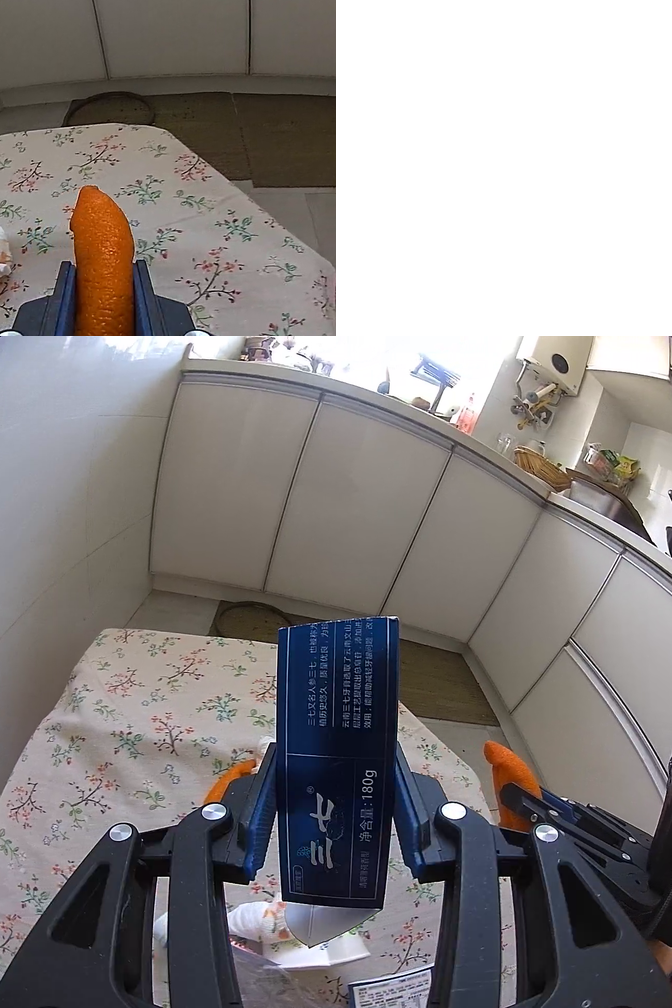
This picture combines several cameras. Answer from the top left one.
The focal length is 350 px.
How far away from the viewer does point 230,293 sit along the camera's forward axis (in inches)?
11.59

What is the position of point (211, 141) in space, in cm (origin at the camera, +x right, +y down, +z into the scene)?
(11.1, -6.7, 89.2)

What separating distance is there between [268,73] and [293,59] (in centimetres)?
8.8

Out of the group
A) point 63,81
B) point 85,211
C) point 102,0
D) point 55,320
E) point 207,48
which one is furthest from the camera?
point 63,81

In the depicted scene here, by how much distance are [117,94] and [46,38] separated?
0.28 metres

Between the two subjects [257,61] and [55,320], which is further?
[257,61]

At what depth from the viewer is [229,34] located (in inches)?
35.42

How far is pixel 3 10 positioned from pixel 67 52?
226 mm

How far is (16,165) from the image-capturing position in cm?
42.7

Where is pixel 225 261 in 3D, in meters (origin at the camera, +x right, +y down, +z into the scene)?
(0.054, 0.084, 0.316)

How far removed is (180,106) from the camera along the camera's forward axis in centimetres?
101.9

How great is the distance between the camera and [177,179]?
412 millimetres

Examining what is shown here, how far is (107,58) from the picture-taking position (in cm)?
95.9

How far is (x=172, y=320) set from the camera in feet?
0.29

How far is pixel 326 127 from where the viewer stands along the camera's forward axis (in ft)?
3.00

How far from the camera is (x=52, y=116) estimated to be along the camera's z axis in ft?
3.41

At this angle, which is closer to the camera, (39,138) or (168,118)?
(39,138)

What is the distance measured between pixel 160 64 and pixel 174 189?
652 mm

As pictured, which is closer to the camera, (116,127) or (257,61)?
(116,127)

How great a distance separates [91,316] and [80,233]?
3.4 cm

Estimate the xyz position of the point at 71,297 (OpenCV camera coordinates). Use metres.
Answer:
(-0.028, 0.039, 0.098)

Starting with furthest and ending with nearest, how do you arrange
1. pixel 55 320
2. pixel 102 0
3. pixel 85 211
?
pixel 102 0
pixel 85 211
pixel 55 320

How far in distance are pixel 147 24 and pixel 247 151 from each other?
0.42 meters
